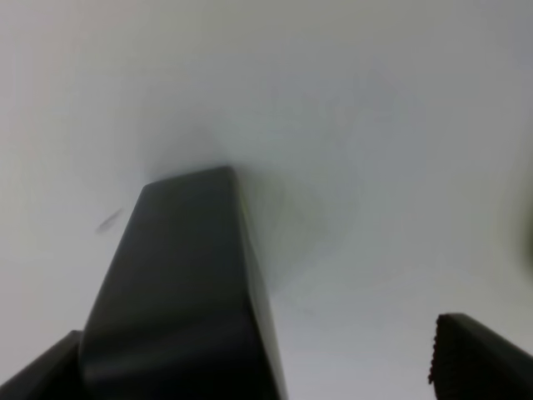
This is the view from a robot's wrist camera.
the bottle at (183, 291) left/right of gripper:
Left.
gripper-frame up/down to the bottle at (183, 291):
Up 2.4 cm.
